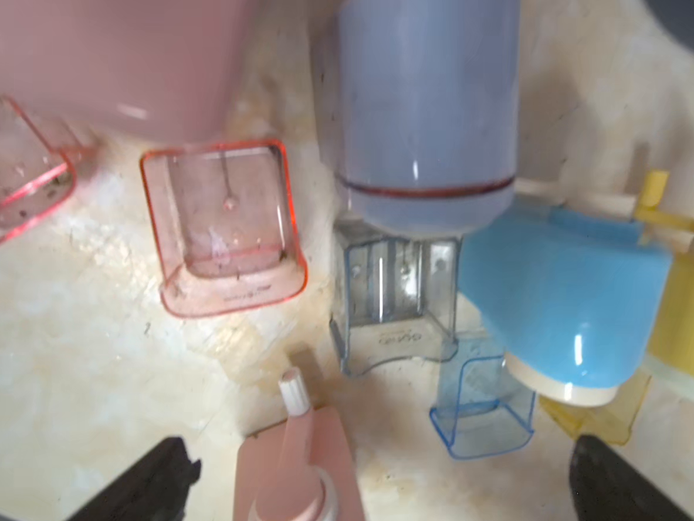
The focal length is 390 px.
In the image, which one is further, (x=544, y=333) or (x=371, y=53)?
(x=544, y=333)

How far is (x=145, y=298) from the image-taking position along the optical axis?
7.43 inches

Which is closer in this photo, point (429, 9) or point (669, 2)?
point (429, 9)

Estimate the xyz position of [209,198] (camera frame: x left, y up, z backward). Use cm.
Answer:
(6.0, 2.6, -18.0)

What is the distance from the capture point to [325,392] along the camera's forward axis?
0.23 m

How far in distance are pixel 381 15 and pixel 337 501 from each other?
0.557ft

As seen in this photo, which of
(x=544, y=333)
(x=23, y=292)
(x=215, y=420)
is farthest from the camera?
(x=215, y=420)

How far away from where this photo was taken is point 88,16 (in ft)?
0.28

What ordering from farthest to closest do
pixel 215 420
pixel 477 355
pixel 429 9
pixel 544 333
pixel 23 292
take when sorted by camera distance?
pixel 477 355 > pixel 215 420 > pixel 23 292 > pixel 544 333 > pixel 429 9

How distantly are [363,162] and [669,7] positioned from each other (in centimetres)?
20.2

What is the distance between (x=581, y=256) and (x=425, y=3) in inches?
3.99

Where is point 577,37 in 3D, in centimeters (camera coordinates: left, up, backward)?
(-12.1, 10.9, -19.2)

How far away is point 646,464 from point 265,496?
0.32 meters

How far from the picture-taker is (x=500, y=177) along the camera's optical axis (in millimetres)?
110

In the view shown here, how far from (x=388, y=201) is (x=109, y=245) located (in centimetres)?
13.2

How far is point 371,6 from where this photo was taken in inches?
3.89

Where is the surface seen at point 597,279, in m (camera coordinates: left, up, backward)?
(-0.093, -0.007, -0.141)

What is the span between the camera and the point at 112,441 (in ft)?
0.68

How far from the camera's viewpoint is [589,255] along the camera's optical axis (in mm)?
140

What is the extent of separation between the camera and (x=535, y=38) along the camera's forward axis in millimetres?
187

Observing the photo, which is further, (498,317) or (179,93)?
(498,317)

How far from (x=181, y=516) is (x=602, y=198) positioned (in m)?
0.17

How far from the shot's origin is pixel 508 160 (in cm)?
11.1
